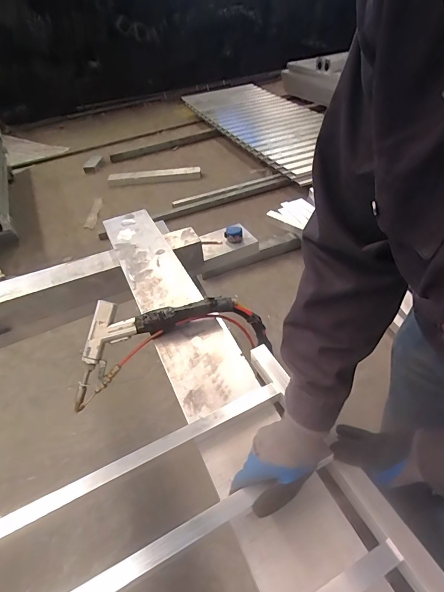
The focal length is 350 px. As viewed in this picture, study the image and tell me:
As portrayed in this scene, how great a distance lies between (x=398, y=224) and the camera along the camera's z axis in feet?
1.04

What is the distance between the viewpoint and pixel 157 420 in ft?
4.79

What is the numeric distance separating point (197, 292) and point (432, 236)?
63.9 cm

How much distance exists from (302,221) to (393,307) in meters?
2.21

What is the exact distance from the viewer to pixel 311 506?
19.90 inches

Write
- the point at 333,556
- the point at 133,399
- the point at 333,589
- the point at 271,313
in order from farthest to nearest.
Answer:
the point at 271,313
the point at 133,399
the point at 333,556
the point at 333,589

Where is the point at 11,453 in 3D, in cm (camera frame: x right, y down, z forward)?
(-84.3, 63.1, 139.4)

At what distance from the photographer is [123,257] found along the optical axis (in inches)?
40.45

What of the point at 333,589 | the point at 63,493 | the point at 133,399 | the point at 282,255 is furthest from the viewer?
the point at 282,255

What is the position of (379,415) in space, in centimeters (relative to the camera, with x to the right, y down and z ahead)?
(40.0, 30.4, 88.4)

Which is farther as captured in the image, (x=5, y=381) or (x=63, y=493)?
(x=5, y=381)

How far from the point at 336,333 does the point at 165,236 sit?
0.84 meters

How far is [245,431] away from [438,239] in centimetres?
43.5

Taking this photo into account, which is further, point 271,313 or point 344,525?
point 271,313

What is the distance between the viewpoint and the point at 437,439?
46.6 cm

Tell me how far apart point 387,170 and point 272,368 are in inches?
17.32

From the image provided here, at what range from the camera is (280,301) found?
6.465 feet

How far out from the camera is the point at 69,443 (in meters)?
1.40

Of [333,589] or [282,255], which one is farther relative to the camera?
[282,255]

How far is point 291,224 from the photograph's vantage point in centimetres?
250.0

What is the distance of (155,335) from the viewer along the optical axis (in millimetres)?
766

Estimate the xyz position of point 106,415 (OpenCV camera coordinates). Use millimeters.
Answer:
(-490, 508, 1475)

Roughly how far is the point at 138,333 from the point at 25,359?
126.5 cm
